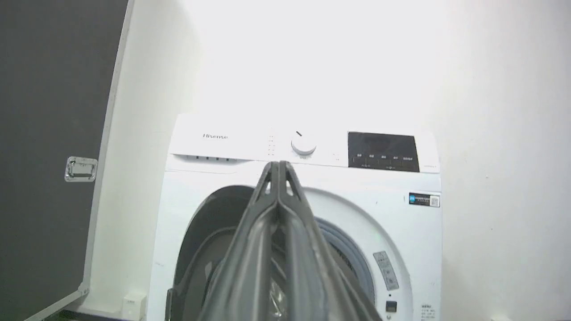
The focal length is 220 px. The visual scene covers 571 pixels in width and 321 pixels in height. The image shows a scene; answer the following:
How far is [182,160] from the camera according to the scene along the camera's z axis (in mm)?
476

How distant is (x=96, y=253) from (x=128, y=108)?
0.697 metres

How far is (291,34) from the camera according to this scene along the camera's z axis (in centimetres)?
98.6

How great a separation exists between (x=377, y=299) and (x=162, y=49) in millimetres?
1229

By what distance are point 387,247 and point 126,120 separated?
116.7cm

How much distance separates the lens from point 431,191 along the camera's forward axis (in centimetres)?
46.0

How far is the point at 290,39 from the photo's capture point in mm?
985

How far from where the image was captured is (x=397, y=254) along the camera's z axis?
0.448m

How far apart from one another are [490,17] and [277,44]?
3.168ft

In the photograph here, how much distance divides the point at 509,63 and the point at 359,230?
106.6 centimetres

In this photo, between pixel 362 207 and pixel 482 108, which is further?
pixel 482 108

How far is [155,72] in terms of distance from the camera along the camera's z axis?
1.006 m

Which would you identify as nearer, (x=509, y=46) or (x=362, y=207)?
(x=362, y=207)

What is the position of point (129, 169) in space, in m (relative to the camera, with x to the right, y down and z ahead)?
(-0.719, 0.063, 1.003)

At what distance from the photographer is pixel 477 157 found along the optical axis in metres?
0.990

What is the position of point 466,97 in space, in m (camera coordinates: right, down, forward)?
(0.842, -0.269, 0.968)

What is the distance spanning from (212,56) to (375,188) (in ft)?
3.030

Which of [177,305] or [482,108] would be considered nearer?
[177,305]

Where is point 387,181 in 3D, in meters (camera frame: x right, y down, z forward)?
(0.224, 0.054, 0.467)

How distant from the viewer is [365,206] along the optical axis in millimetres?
453

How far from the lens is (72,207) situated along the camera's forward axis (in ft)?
2.864
